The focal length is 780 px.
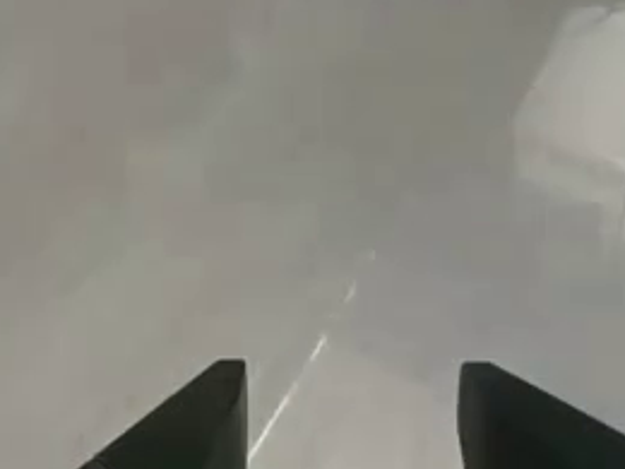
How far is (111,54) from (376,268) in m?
0.102

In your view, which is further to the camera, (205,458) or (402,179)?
(402,179)

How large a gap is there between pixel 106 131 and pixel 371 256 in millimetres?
76

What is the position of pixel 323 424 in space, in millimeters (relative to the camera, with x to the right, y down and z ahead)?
(2, 37, 149)

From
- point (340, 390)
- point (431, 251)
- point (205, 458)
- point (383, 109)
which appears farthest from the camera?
point (383, 109)

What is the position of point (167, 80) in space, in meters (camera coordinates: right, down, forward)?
(-0.040, -0.042, 0.215)

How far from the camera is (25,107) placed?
0.202 meters

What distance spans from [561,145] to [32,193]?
0.138 m

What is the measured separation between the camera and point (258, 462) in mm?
142

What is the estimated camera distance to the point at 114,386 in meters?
0.149

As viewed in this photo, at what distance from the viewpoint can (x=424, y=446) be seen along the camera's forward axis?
148 mm

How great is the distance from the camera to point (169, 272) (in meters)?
0.170

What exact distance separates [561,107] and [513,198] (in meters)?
0.045

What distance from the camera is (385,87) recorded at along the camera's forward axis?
224 mm

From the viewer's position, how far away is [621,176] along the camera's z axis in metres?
0.209

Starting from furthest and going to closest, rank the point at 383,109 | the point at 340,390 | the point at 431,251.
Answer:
the point at 383,109 > the point at 431,251 > the point at 340,390

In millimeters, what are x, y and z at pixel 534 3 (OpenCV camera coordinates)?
(74, -77, 265)

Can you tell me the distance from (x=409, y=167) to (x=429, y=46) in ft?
0.184

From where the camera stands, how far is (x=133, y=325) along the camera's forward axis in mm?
159

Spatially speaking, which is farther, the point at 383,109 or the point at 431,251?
the point at 383,109

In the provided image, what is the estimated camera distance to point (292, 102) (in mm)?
215

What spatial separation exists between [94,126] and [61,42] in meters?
0.039
